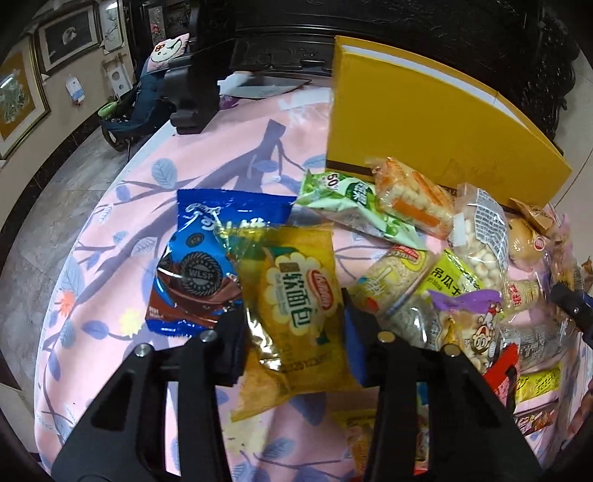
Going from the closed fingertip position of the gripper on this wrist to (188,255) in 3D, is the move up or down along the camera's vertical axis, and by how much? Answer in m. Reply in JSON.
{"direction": "up", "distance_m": 0.022}

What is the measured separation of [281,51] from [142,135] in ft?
4.38

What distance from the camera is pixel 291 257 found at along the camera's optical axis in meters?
0.10

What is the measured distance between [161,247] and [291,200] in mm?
116

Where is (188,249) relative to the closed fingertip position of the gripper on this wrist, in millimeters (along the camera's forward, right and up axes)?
(1, -68, 26)

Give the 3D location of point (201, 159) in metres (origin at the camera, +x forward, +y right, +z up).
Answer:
(0.220, -0.102, 0.082)

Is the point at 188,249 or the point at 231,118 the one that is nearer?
the point at 188,249

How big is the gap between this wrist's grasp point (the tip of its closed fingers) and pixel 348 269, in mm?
53

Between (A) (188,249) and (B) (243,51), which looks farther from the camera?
(B) (243,51)

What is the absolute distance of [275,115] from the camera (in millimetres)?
273

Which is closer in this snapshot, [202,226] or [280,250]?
[280,250]

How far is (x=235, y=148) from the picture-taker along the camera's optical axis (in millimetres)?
232

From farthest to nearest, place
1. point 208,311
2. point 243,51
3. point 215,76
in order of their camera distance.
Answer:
1. point 243,51
2. point 215,76
3. point 208,311

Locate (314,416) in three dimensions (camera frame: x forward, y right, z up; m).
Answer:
(0.105, 0.011, -0.109)

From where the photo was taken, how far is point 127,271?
0.15 meters

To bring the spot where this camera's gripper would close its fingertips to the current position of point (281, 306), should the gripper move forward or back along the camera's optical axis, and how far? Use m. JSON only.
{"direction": "back", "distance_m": 0.038}

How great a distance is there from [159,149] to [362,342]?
0.31m

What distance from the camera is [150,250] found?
163 millimetres

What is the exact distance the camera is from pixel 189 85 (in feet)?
0.72

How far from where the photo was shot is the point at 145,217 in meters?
0.17

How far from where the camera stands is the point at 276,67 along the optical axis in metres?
0.31

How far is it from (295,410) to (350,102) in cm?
21.7

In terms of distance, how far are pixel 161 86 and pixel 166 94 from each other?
1.71 metres

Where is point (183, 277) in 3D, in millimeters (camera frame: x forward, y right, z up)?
(127, -70, -26)

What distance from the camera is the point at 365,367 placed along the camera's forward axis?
0.07 m

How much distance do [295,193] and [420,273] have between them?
12.7 centimetres

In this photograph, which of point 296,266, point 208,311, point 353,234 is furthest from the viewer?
point 353,234
